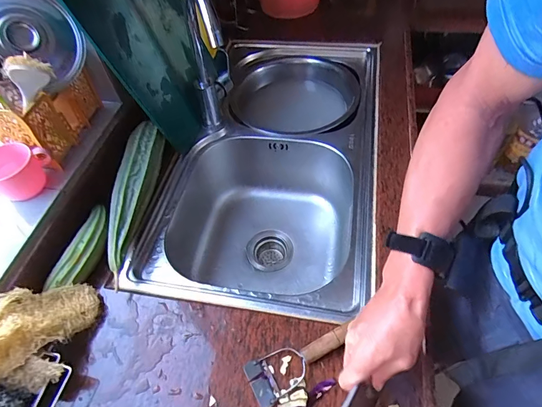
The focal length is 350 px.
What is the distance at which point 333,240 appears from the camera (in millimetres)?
818

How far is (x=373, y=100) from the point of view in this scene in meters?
0.816

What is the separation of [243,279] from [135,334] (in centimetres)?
29.8

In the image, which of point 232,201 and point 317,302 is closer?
point 317,302

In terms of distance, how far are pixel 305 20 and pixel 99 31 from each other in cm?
67.6

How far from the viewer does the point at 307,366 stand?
474 mm

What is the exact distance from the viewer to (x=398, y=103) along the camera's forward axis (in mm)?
762

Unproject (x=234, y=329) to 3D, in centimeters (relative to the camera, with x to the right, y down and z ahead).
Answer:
(-5.3, 18.5, 51.5)

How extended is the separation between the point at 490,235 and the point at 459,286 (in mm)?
69

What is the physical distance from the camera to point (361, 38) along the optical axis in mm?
1239

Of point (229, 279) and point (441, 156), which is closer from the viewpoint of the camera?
point (441, 156)

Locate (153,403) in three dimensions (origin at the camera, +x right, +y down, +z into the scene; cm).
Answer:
(-15.7, 26.6, 46.7)

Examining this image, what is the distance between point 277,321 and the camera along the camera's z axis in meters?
0.516

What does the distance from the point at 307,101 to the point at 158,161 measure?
472 mm

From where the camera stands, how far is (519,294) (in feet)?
1.130

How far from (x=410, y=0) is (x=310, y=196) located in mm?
852

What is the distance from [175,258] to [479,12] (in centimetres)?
144.3

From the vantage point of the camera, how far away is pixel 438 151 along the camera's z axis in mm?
380

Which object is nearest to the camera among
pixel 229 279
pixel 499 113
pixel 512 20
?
pixel 512 20

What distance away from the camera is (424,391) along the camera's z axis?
0.449 meters

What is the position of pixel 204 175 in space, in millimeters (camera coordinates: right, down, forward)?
(-156, -65, 823)

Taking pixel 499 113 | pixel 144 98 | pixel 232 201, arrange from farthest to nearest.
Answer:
pixel 232 201
pixel 144 98
pixel 499 113

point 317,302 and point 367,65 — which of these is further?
point 367,65
